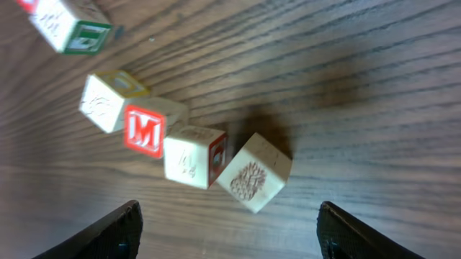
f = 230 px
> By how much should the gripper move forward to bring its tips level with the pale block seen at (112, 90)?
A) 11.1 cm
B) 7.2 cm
B) 7.2 cm
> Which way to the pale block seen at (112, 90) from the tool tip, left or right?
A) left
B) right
A) left
